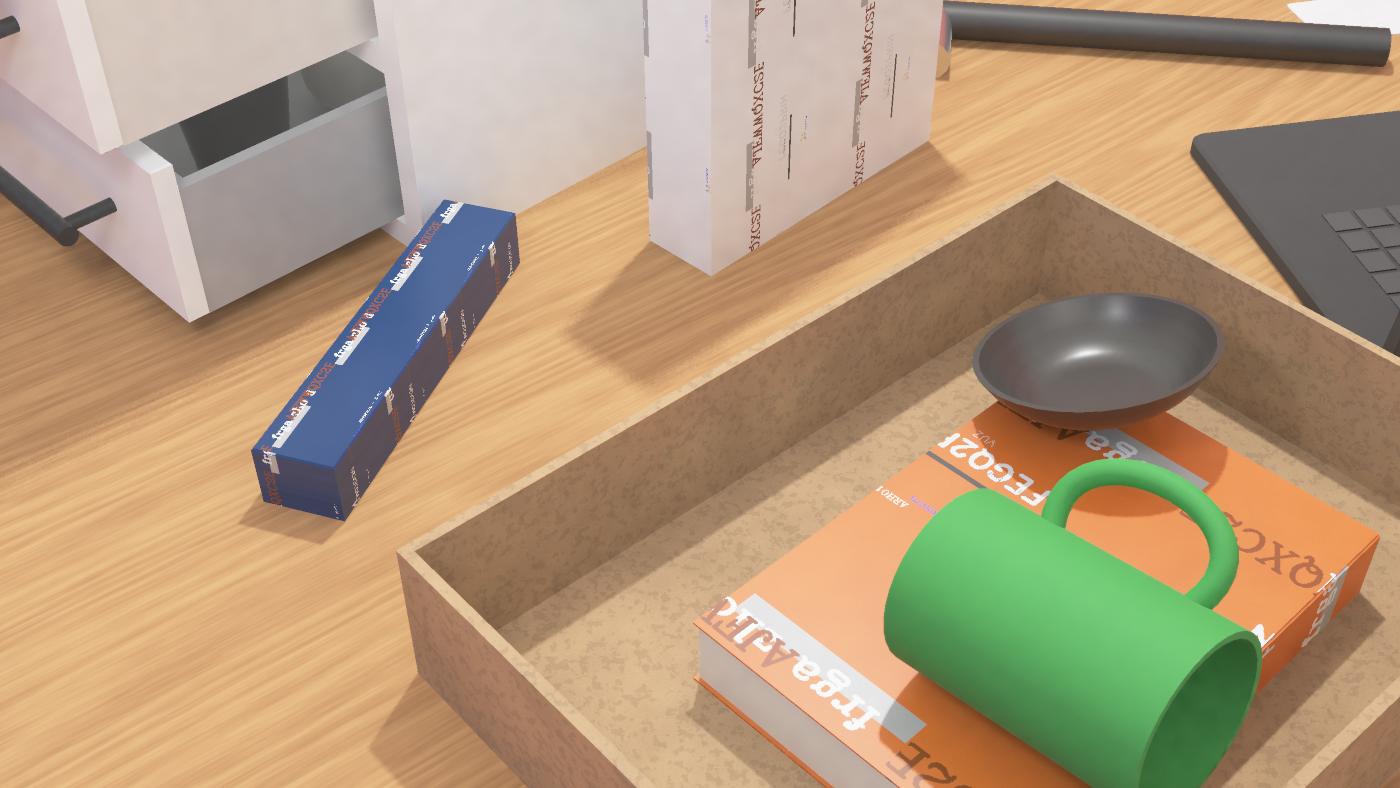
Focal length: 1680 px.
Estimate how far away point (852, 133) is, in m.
0.952
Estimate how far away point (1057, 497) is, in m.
0.625
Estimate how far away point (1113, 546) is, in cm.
71.0
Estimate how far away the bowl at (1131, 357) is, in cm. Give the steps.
Real size: about 10.8 cm
Endpoints: (976, 375), (1223, 347)
Size in pixels = sqrt((1223 - 976)^2 + (375 - 347)^2) = 249 px
Depth = focal length * real size / size in pixels = 1680 * 10.8 / 249 = 72.9 cm
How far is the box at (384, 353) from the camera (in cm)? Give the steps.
Real size: about 5.3 cm
Endpoints: (345, 327), (434, 387)
Size in pixels = sqrt((434 - 345)^2 + (387 - 327)^2) = 107 px
Depth = focal length * real size / size in pixels = 1680 * 5.3 / 107 = 83.2 cm
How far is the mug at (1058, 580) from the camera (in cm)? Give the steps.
Real size: about 12.9 cm
Endpoints: (945, 505), (1249, 706)
Size in pixels = sqrt((1249 - 945)^2 + (706 - 505)^2) = 364 px
Depth = focal length * real size / size in pixels = 1680 * 12.9 / 364 = 59.5 cm
